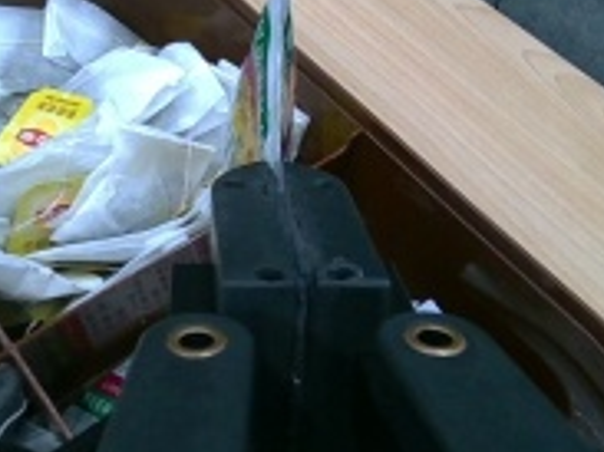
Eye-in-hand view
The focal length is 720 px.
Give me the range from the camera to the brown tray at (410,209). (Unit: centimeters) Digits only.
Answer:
23.1
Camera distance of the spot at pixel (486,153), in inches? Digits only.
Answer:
12.7
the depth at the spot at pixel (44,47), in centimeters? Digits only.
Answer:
23.9
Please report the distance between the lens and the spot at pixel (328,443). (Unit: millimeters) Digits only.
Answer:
84
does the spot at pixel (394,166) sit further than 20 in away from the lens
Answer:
Nope.
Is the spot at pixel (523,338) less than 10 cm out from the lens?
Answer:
Nope.
